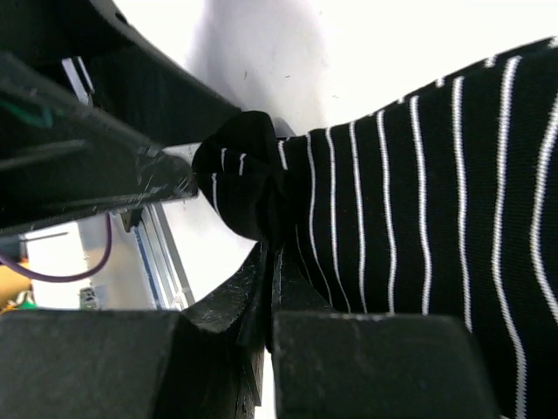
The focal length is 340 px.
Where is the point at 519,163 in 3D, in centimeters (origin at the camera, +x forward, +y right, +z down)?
(7.5, 5.2, -1.0)

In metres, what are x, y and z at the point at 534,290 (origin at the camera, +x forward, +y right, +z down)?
(0.076, 0.055, 0.018)

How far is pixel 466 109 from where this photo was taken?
83 millimetres

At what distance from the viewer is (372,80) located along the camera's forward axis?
4.35 inches

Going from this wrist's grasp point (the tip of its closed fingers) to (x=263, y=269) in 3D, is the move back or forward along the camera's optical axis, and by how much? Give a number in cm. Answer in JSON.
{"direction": "back", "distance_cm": 4.0}

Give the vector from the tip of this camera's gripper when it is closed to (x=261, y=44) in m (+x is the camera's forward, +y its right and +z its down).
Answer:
(0.006, -0.006, -0.093)

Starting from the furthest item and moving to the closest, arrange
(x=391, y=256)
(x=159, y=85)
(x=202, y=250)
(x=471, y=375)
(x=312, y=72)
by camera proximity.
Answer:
(x=202, y=250) → (x=159, y=85) → (x=312, y=72) → (x=391, y=256) → (x=471, y=375)

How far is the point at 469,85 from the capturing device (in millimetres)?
82

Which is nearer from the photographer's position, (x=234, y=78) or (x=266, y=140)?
(x=266, y=140)

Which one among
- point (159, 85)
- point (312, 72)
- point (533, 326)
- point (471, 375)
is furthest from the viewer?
point (159, 85)

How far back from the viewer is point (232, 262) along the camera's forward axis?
20.5 cm

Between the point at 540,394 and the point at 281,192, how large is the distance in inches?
3.67

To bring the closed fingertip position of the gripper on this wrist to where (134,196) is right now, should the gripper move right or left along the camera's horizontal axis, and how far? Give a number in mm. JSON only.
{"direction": "left", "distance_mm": 47}

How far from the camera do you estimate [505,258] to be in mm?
80

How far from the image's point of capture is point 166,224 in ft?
0.961

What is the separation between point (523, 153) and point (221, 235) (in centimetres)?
16.8

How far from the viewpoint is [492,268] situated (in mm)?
82

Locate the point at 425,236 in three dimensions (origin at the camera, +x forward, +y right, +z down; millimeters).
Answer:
(96, 39, 8)

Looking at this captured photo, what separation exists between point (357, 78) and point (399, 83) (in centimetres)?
1.7

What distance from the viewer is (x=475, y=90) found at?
8.1 cm

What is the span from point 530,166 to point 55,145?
0.445 ft

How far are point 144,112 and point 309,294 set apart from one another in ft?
0.452

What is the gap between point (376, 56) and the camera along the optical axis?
0.356ft

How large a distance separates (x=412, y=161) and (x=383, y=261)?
32 mm

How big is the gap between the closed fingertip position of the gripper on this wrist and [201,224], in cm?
10.0

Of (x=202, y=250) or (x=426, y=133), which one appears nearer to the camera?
(x=426, y=133)

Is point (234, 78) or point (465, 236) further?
point (234, 78)
